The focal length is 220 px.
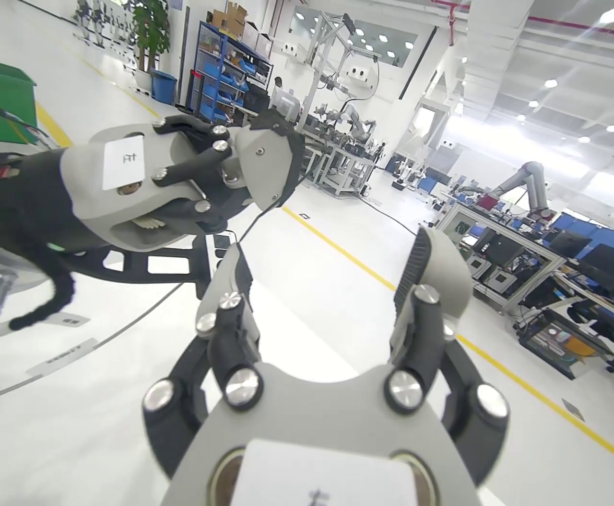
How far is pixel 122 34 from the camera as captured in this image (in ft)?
16.650

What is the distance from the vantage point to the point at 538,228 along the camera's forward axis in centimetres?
270.0

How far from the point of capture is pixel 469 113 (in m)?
6.135

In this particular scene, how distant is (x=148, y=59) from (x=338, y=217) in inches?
207.17

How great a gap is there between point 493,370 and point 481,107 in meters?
6.995

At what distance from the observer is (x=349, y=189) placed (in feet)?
14.293

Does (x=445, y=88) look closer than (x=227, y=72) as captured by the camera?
No

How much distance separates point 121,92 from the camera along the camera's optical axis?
3881mm

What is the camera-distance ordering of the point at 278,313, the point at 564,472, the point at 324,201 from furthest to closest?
the point at 324,201 > the point at 564,472 > the point at 278,313

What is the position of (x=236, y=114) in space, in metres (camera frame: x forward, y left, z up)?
(3.818, 1.596, 2.186)

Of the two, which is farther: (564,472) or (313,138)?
(313,138)

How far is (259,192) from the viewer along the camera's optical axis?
0.462 ft

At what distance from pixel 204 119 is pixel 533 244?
20.020ft

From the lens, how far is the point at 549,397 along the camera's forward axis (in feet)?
5.724

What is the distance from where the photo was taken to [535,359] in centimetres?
215.2

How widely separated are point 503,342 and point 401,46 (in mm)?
7290

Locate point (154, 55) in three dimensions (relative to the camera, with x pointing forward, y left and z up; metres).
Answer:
(4.417, 3.524, 3.750)

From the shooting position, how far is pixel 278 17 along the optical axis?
6637 millimetres

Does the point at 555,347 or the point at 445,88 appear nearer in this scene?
the point at 555,347

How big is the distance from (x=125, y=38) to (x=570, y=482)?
31.447 feet

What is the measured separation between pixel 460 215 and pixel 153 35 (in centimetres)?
643.8

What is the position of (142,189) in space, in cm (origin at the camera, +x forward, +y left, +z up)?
(11.0, 9.4, 2.5)

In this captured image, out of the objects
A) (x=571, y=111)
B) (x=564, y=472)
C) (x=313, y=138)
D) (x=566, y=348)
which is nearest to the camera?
(x=564, y=472)
